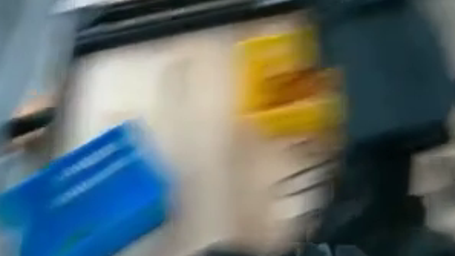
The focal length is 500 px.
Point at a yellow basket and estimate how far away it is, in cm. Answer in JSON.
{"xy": [276, 57], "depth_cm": 58.9}
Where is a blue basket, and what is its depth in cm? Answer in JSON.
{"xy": [92, 203], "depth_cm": 55.5}
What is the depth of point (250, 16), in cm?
66.1
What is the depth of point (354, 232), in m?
0.26
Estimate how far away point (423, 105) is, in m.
0.20
